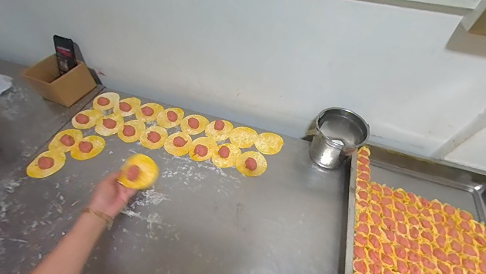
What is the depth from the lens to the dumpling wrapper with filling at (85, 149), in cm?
69.1
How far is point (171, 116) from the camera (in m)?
0.765
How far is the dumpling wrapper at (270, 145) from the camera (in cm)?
71.8
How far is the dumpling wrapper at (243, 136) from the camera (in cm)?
73.7
